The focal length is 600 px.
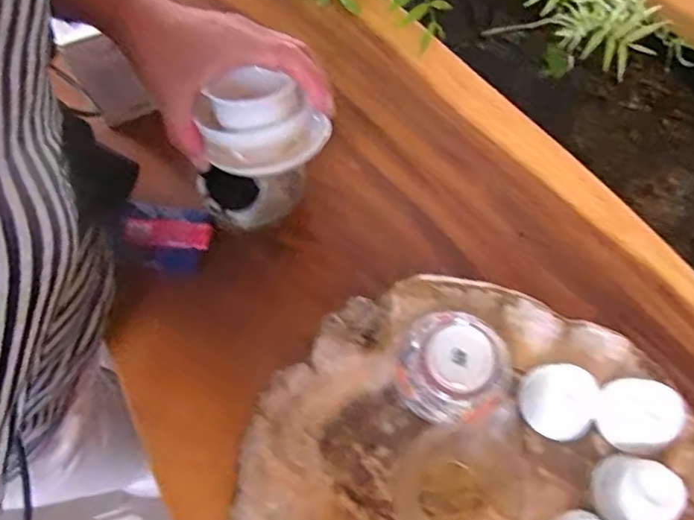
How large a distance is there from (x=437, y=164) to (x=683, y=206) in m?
0.311

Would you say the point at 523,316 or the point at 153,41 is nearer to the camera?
the point at 153,41

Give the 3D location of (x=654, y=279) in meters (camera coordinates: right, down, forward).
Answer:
(0.274, 0.018, 0.533)

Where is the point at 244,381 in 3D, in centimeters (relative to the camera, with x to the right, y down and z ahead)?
(-8.8, 10.5, 51.7)

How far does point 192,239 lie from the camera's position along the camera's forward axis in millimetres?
537

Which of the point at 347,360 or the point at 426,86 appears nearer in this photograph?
the point at 347,360

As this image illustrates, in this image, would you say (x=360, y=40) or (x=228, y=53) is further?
(x=360, y=40)

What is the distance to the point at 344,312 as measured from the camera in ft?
1.620

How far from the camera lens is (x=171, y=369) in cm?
51.9

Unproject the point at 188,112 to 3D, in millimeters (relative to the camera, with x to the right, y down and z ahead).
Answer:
(-105, -98, 395)

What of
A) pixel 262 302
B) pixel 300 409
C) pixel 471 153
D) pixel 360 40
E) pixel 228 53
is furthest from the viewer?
pixel 360 40

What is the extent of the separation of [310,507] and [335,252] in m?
0.224

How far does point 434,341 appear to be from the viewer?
41.9cm

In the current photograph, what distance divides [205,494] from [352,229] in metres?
0.260

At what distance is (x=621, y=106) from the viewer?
76.4cm

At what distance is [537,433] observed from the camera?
43.5 cm

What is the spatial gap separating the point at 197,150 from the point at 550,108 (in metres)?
0.525

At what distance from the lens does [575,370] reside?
0.414 m

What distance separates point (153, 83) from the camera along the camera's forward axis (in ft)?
1.294

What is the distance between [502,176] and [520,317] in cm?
17.2

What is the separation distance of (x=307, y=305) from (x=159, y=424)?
0.159m

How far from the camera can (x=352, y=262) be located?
1.791 ft

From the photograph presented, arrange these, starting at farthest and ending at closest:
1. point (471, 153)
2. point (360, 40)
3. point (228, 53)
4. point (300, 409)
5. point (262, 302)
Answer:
point (360, 40), point (471, 153), point (262, 302), point (300, 409), point (228, 53)
